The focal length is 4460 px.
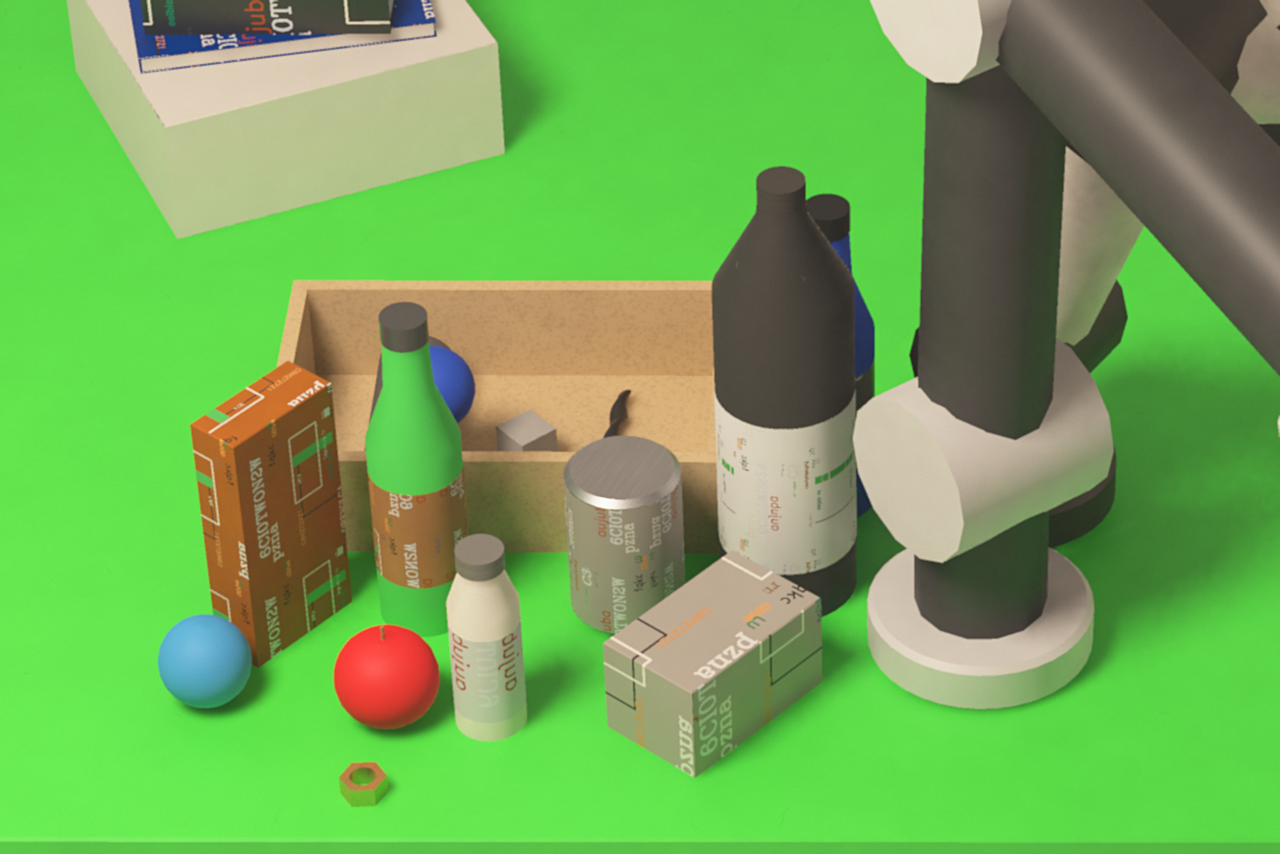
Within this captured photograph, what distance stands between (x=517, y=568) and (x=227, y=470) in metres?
0.25

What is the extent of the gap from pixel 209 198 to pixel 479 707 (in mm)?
603

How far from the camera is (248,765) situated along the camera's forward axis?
108.40 inches

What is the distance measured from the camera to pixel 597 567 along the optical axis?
2806 mm

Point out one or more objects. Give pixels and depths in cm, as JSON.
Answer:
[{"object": "box", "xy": [713, 663], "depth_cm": 270.8}, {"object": "nut", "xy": [360, 777], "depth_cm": 273.2}]

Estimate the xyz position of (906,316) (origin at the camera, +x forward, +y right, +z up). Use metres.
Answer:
(3.104, 0.185, 0.077)

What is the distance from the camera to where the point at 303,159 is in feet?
10.55

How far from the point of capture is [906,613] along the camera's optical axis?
2793 mm

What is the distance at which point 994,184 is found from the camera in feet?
8.39

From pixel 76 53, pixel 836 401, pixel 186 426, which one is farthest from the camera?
pixel 76 53

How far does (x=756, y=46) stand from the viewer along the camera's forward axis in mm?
3389

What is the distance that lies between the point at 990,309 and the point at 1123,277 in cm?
53.8

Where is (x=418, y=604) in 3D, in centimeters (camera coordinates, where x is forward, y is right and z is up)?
(283.0, -14.0, -11.3)

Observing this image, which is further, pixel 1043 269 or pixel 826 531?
pixel 826 531

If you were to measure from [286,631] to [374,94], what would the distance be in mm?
527

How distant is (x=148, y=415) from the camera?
3044mm

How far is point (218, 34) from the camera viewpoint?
10.570 feet
